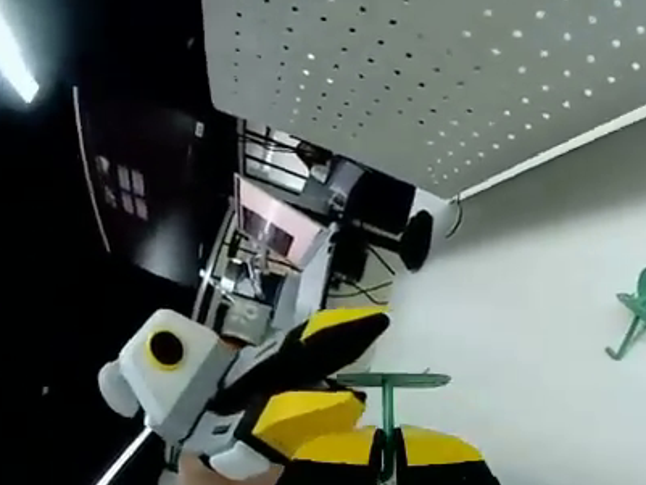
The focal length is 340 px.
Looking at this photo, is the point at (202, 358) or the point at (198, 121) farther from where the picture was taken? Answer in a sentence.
Of the point at (202, 358) and the point at (198, 121), the more distant from the viewpoint is the point at (198, 121).
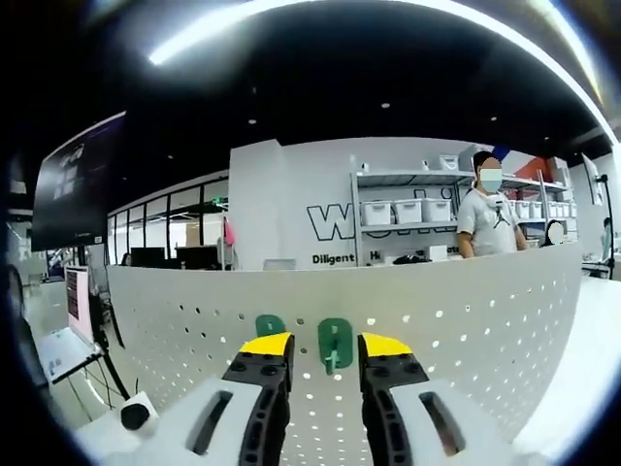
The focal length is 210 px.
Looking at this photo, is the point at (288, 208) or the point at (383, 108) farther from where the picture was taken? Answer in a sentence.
Of the point at (288, 208) and the point at (383, 108), the more distant from the viewpoint is the point at (288, 208).
